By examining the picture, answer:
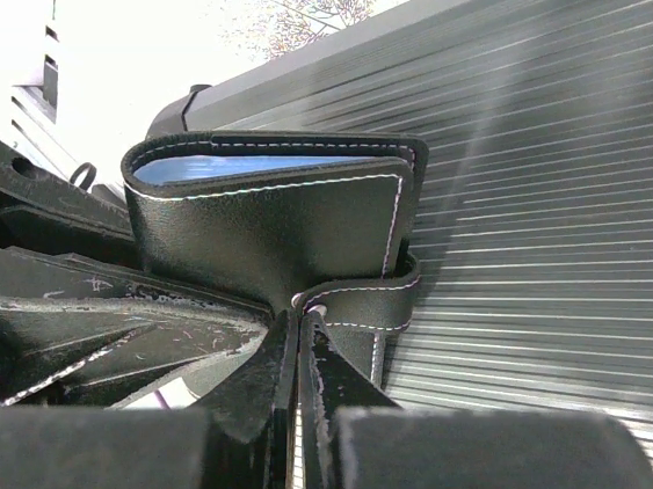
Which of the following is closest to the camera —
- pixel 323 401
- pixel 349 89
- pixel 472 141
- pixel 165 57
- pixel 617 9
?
pixel 323 401

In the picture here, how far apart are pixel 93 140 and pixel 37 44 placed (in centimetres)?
17.2

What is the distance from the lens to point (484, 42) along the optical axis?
0.139 metres

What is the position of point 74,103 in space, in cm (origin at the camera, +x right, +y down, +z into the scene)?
(-25.2, -14.1, 49.1)

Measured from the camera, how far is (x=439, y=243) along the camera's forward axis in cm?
15.7

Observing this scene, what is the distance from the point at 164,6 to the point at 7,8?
284 millimetres

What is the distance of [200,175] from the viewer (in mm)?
123

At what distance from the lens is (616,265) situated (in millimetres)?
128

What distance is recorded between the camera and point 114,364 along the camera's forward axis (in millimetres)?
149

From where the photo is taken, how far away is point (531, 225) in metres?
0.139

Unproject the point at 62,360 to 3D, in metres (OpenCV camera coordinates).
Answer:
(-0.076, 0.033, 0.138)

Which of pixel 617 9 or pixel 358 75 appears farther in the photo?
pixel 358 75

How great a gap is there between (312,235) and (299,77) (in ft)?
0.260

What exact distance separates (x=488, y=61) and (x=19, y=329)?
0.148m

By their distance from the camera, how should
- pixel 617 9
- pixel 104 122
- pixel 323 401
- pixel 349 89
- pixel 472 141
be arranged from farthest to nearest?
1. pixel 104 122
2. pixel 349 89
3. pixel 472 141
4. pixel 617 9
5. pixel 323 401

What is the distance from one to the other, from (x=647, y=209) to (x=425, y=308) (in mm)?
68

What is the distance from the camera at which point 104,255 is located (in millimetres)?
144

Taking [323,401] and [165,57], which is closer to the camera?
[323,401]

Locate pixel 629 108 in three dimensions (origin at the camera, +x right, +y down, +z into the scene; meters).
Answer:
(0.071, -0.032, 0.121)

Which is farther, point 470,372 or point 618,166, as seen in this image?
point 470,372

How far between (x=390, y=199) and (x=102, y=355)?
3.57 inches

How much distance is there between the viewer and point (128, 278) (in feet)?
0.431

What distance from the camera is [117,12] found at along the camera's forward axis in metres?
0.413
